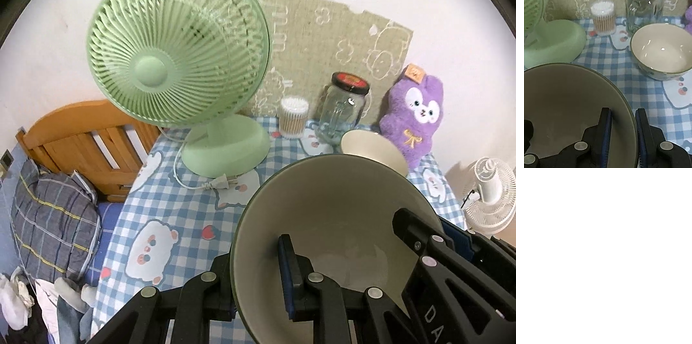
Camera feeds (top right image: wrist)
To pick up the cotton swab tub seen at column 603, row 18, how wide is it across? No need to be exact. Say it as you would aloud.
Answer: Five centimetres
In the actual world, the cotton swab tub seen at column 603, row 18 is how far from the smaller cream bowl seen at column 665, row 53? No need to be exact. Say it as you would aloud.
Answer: Fifteen centimetres
